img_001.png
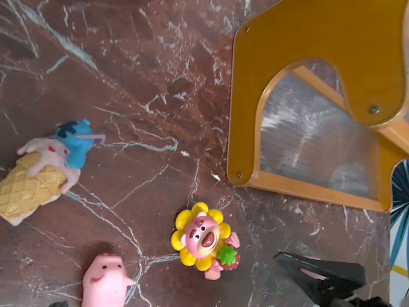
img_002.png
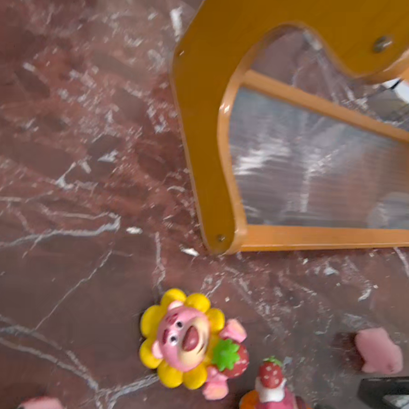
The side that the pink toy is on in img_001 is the left.
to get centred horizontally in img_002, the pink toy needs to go left.
